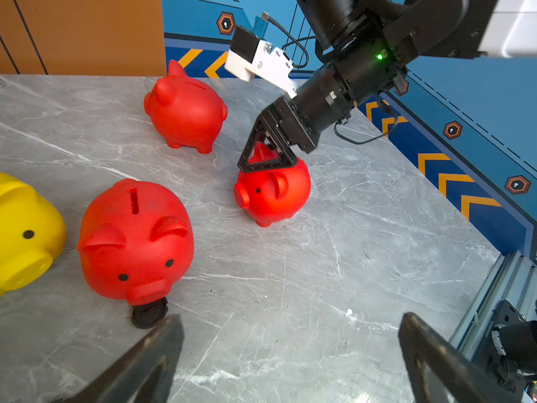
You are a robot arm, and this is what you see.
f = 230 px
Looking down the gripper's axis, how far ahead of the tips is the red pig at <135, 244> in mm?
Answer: 97 millimeters
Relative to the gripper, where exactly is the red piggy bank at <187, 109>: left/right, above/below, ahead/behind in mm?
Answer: 162 millimeters to the left; 45 millimeters up; 303 millimeters forward
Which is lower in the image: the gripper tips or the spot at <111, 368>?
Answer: the spot at <111, 368>
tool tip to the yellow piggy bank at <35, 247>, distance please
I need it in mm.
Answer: 253 millimeters
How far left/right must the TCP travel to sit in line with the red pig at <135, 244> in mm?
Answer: 138 millimeters to the left
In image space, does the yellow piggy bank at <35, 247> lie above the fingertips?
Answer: yes
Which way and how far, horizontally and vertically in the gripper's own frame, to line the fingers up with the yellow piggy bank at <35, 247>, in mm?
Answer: 230 millimeters to the left; 39 millimeters down
